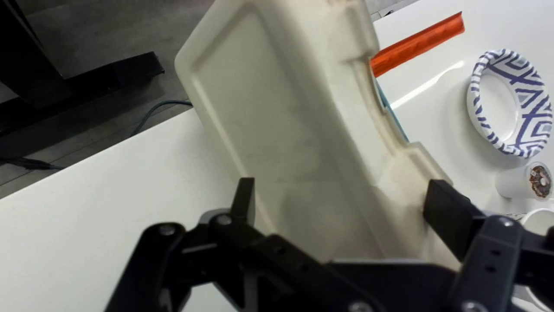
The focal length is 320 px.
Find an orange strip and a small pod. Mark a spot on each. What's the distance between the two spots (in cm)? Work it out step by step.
Orange strip: at (417, 43), depth ≈ 41.4 cm
Small pod: at (523, 181), depth ≈ 40.0 cm
Offset in the image plane ≈ 22.0 cm
Depth offset = 41.4 − 40.0 = 1.4 cm
Total distance = √(offset in the image plane² + depth offset²) = √(22.0² + 1.4²) = 22.0 cm
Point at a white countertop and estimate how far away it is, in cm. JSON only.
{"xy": [107, 203], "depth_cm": 26.6}
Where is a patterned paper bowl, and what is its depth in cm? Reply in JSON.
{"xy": [510, 103], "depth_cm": 46.3}
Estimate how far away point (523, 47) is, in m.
0.49
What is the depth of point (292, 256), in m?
0.09
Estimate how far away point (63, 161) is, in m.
1.00
